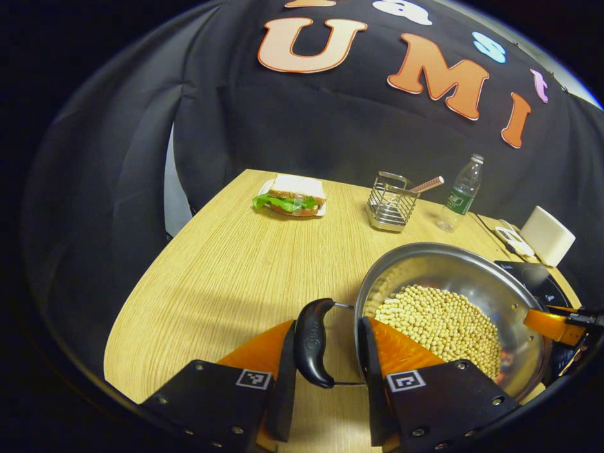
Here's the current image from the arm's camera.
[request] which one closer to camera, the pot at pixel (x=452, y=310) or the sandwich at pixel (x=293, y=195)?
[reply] Pretty sure it's the pot.
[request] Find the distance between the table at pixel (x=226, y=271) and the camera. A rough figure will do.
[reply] Its depth is about 227 millimetres.
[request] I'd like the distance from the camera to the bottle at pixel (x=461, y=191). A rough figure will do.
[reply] Around 361 millimetres.
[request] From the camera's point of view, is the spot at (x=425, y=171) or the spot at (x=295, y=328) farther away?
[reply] The spot at (x=425, y=171) is further.
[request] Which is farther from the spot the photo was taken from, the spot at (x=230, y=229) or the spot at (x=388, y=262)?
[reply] That would be the spot at (x=230, y=229).
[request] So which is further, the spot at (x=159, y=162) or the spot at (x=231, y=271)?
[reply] I think the spot at (x=159, y=162).
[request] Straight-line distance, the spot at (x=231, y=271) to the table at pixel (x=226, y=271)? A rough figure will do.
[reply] About 7 millimetres, straight-line.
